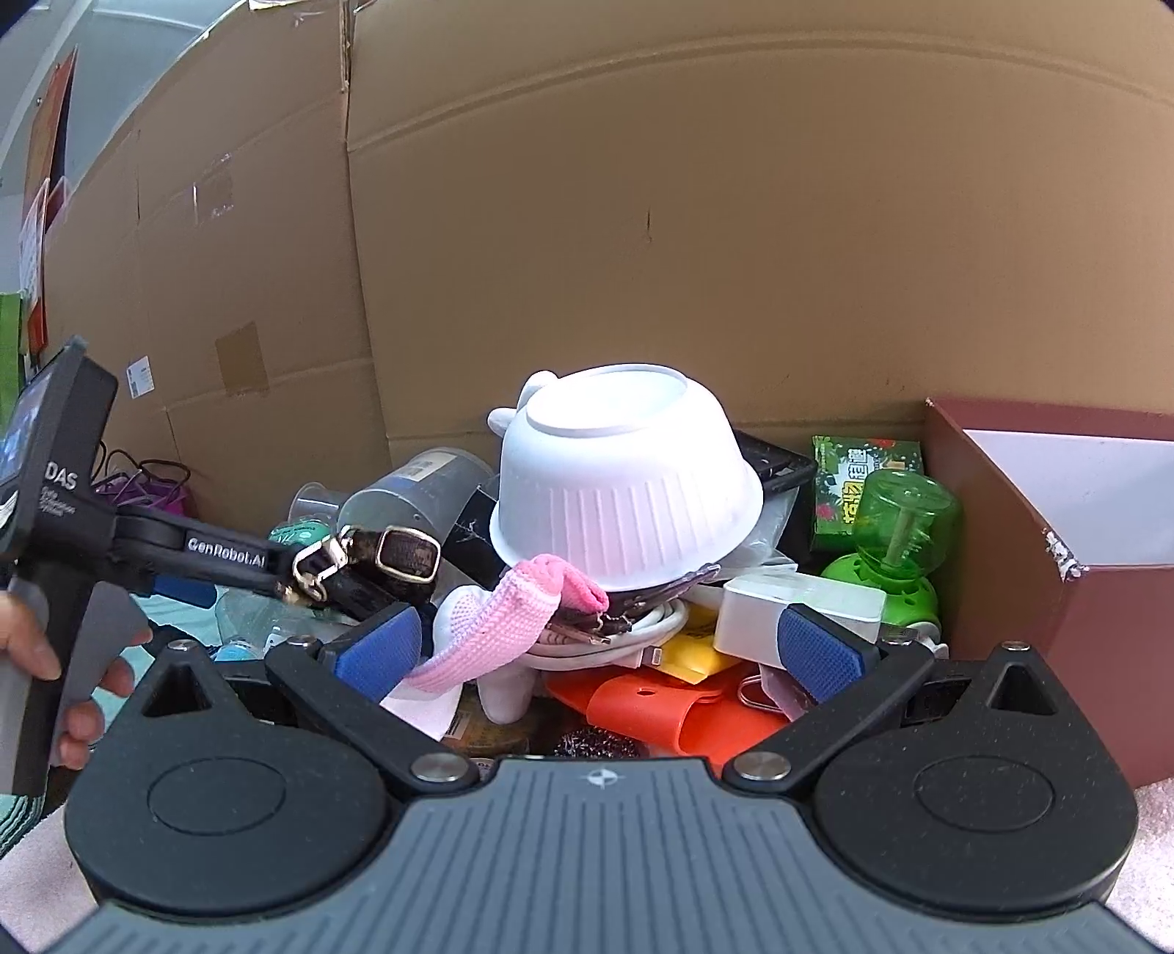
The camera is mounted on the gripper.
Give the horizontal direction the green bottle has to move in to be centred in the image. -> left
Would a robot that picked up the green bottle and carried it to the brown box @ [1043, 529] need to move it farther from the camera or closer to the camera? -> closer
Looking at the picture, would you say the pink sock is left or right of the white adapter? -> left
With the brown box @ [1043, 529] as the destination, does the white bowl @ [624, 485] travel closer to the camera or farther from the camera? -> closer
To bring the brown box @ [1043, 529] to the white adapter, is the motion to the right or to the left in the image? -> left
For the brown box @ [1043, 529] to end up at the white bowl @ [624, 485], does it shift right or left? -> left
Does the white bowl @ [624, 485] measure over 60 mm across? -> yes
